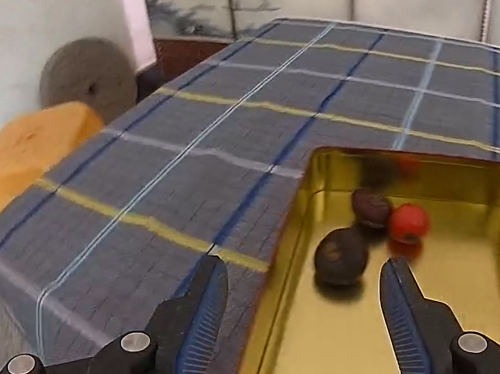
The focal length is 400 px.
Turned upside down by a half turn, would the image show the dark wrinkled fruit at pixel (x=340, y=256) in its right half?
=> No.
To centre the red tomato at pixel (x=409, y=221) by extending the frame, which side should I extend, left or right?
=> Right.
